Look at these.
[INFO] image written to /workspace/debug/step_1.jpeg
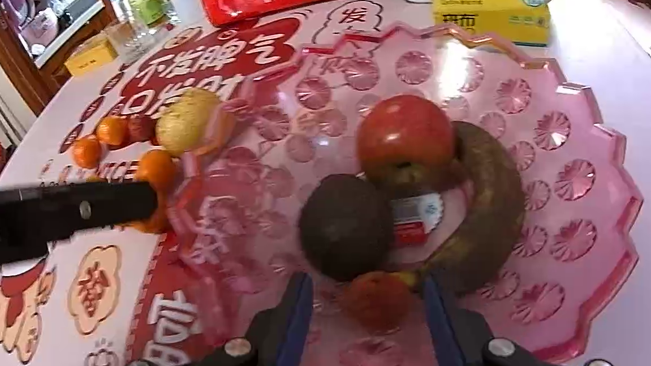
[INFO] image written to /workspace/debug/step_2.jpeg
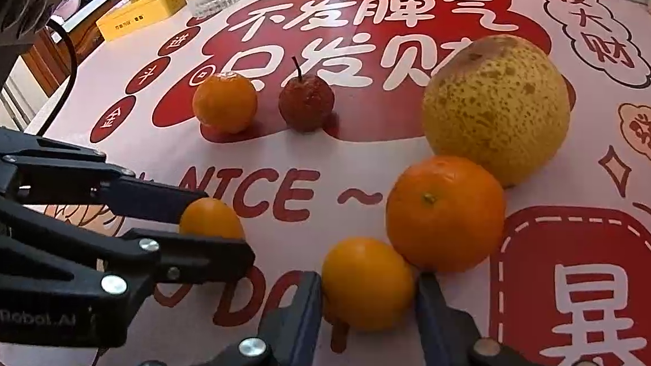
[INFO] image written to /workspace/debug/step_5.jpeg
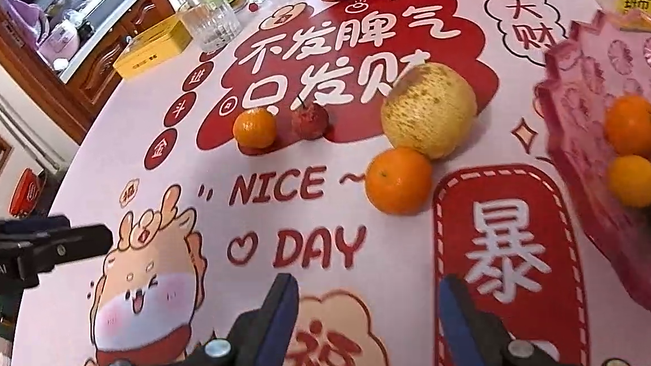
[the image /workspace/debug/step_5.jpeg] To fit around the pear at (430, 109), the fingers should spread 0.06 m.
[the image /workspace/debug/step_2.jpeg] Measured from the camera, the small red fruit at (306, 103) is 0.18 m away.
